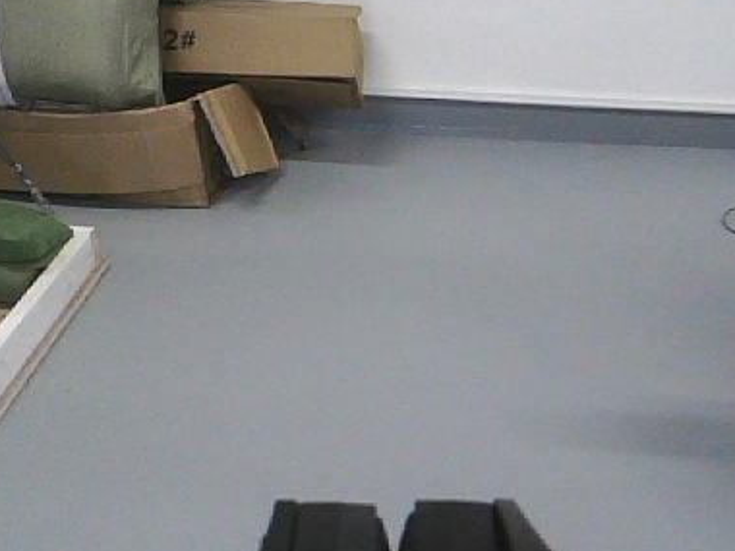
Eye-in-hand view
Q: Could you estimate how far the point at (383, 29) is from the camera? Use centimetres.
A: 266.5 centimetres.
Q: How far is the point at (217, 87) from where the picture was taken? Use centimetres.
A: 247.5 centimetres.
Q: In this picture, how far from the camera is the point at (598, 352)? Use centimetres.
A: 181.3 centimetres.
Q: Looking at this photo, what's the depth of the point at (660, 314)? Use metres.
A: 1.940 metres.
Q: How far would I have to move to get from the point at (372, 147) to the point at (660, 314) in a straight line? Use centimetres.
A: 106.7 centimetres.
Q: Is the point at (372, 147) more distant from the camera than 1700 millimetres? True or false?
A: True.
